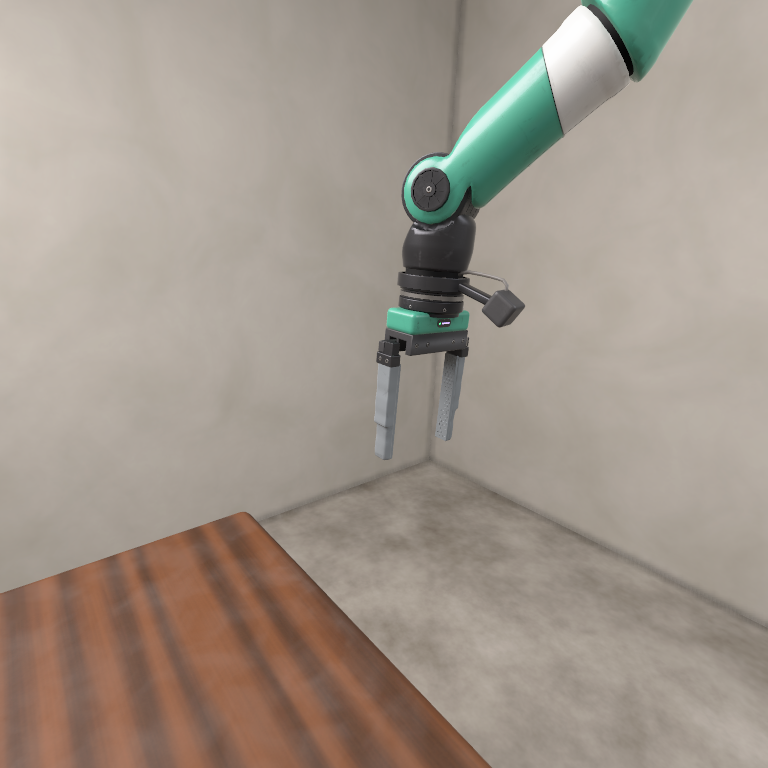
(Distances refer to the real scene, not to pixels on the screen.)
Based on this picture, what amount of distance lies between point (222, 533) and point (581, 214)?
1751 mm

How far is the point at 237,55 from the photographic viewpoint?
59.23 inches

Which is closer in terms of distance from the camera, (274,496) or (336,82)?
(336,82)

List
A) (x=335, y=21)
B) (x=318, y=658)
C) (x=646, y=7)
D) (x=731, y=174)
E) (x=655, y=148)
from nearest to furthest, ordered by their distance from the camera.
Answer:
1. (x=646, y=7)
2. (x=318, y=658)
3. (x=731, y=174)
4. (x=655, y=148)
5. (x=335, y=21)

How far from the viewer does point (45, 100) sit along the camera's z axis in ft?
4.03

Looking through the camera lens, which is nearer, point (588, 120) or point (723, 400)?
point (723, 400)

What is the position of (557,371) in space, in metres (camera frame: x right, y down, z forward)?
(0.753, -0.054, 1.950)

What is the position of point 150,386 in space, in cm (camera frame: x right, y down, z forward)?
(-81.7, 0.9, 157.2)

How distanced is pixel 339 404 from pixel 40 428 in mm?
1129

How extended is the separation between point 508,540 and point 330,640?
161.4cm

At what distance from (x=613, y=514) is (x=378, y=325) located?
1.31 metres

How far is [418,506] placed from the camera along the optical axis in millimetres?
2159

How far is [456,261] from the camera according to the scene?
0.40 meters

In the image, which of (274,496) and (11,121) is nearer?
(11,121)

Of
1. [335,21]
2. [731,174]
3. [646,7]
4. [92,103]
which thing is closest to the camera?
[646,7]

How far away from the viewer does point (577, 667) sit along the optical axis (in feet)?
4.37

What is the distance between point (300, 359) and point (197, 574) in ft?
4.66

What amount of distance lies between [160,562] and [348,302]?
5.151ft

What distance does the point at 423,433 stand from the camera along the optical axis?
2.58 metres

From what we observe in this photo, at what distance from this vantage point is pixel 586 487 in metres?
1.93

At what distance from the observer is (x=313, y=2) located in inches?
63.89

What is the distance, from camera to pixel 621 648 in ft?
4.61

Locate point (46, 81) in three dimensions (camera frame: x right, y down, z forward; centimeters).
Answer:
(-91.6, -82.1, 122.0)
